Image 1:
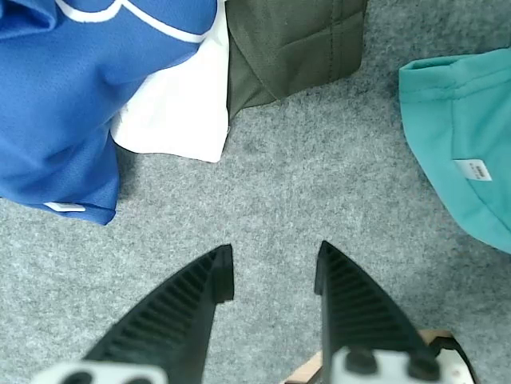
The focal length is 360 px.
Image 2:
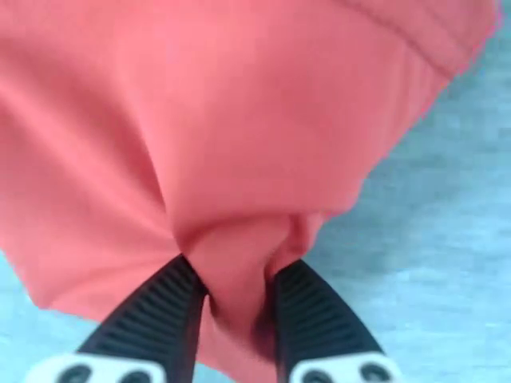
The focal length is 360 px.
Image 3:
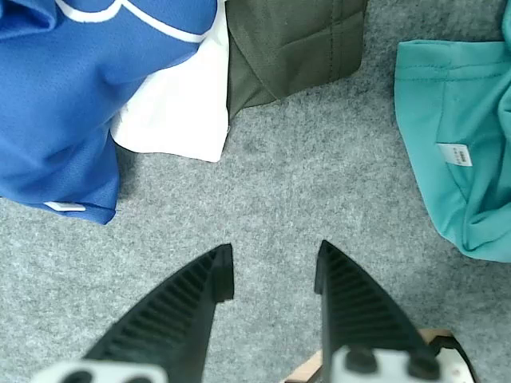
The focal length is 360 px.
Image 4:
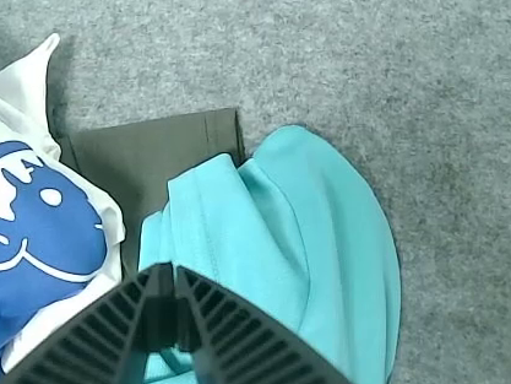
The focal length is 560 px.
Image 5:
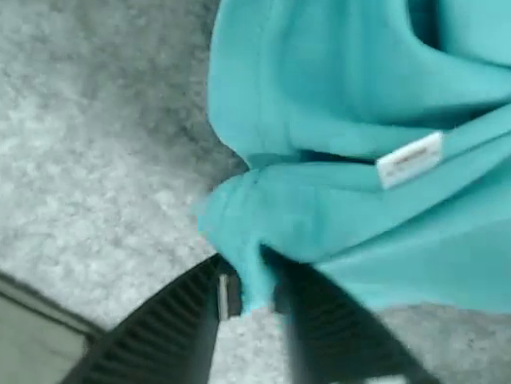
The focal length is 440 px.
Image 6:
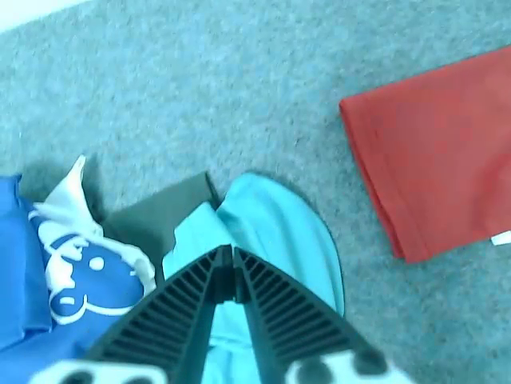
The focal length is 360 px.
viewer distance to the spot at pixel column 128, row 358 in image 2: 3.1 inches
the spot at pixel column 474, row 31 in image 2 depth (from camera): 4.2 inches
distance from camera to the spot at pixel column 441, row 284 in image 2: 6.2 inches
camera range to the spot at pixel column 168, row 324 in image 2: 3.5 inches
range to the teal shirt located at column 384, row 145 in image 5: 4.2 inches
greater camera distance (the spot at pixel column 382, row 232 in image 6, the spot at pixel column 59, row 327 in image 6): the spot at pixel column 382, row 232 in image 6
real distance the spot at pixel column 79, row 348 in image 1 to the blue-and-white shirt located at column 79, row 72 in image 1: 8.0 inches
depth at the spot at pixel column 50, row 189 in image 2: 5.8 inches
